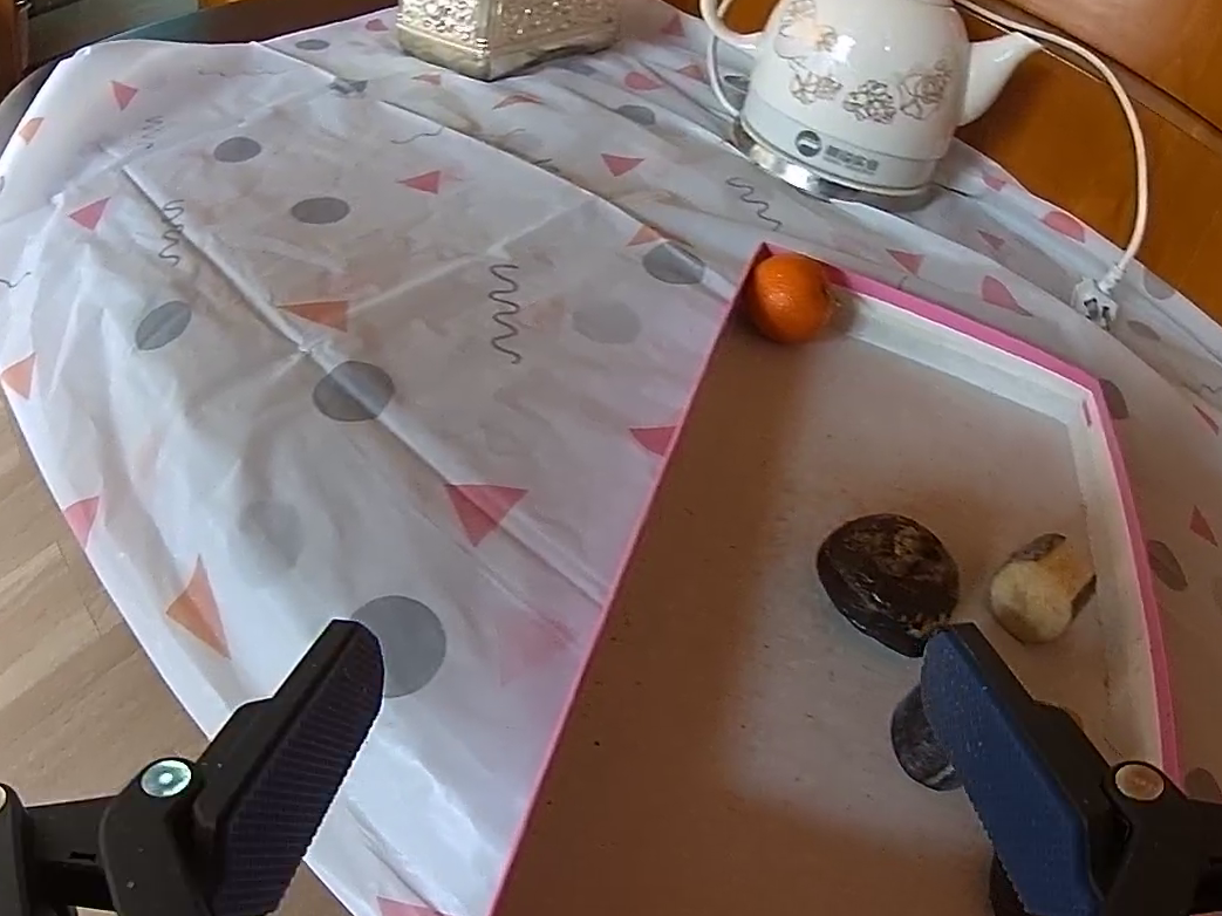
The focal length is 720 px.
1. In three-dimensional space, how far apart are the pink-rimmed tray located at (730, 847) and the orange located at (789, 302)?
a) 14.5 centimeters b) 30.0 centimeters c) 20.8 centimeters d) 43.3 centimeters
c
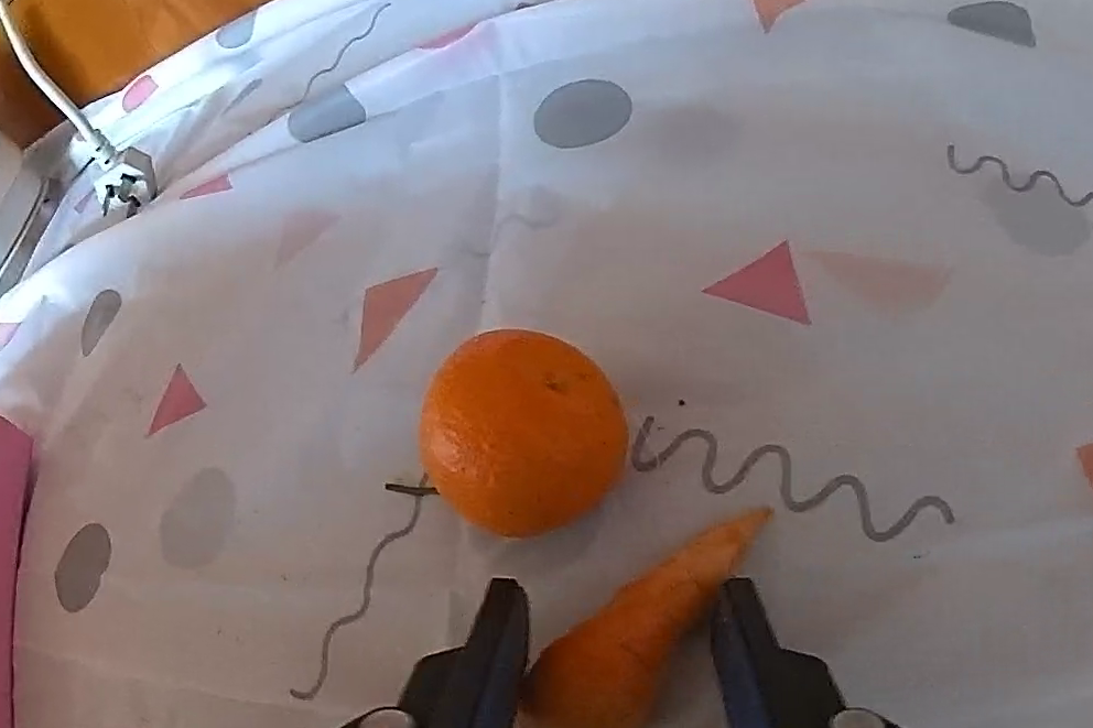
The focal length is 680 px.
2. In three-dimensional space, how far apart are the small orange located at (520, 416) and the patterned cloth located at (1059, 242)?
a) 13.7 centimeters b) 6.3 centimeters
a
